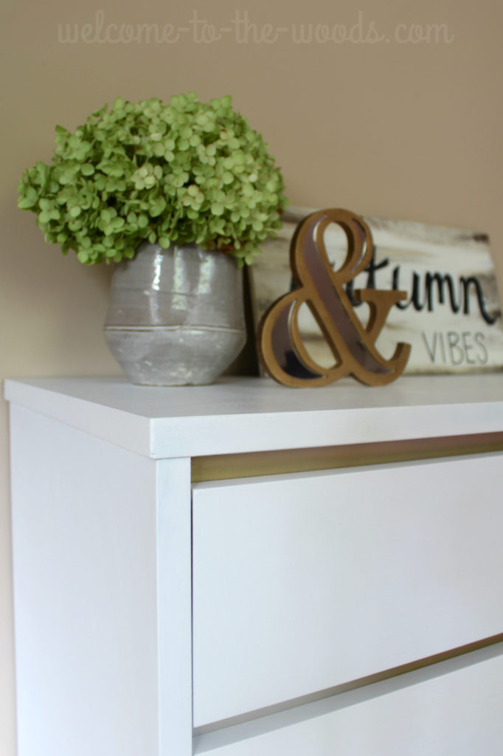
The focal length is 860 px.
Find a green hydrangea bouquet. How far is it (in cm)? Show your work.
Location: (156, 181)
Edges: (21, 187), (281, 176)
Size in the image = √((281 - 21)² + (187 - 176)²) = 260 px
True size ≈ 26.5 cm
Distance = focal length · true size / size in the image = 860 · 26.5 / 260 = 87.7 cm
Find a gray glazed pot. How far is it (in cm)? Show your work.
Location: (176, 314)
Edges: (133, 382), (217, 251)
Size in the image = √((217 - 133)² + (382 - 251)²) = 156 px
True size ≈ 16.3 cm
Distance = focal length · true size / size in the image = 860 · 16.3 / 156 = 89.9 cm
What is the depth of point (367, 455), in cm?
77.9
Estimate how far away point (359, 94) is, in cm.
127.2
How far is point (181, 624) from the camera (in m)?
0.679
